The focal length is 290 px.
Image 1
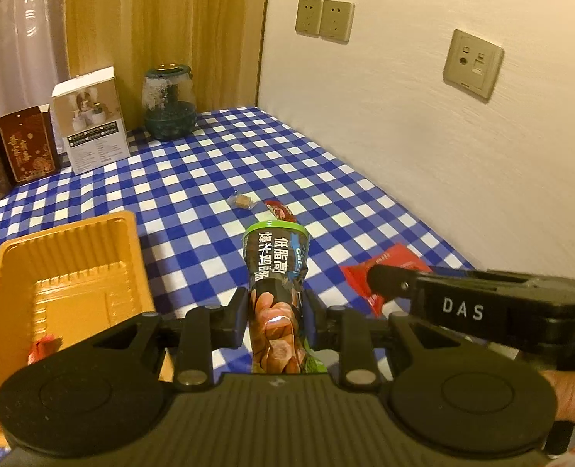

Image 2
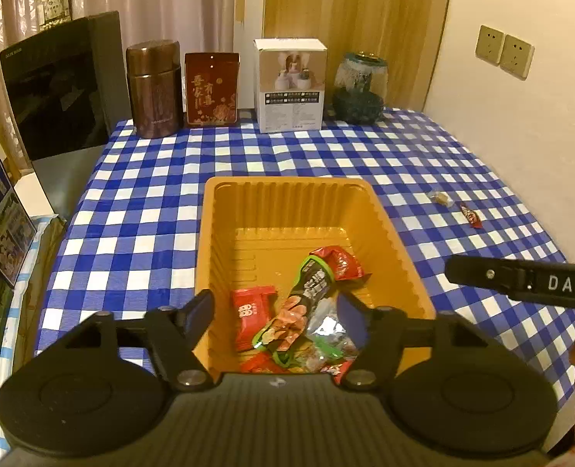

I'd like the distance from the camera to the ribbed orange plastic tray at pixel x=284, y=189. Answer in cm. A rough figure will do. 35 centimeters from the camera.
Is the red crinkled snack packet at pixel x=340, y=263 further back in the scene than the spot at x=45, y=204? No.
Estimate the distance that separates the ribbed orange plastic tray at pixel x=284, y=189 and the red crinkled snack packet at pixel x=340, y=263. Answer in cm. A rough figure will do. Roughly 11 centimeters in a straight line.
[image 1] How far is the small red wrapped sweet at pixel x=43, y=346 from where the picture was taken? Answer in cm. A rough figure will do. 21 centimeters.
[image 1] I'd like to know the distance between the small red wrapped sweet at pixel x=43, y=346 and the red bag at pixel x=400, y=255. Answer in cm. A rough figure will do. approx 37 centimeters
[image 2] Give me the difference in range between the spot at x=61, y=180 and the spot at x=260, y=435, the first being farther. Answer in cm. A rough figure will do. Roughly 64 centimeters farther from the camera.
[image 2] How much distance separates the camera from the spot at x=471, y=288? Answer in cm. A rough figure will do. It's 33 centimeters away.
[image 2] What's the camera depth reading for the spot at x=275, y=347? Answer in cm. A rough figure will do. The camera is 25 centimeters from the spot at x=275, y=347.
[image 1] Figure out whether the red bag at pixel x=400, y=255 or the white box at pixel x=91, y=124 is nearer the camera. Should be the red bag.
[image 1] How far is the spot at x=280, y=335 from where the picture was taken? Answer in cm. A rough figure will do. Roughly 13 centimeters.
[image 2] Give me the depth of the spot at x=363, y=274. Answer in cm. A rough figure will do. Depth: 33 centimeters.
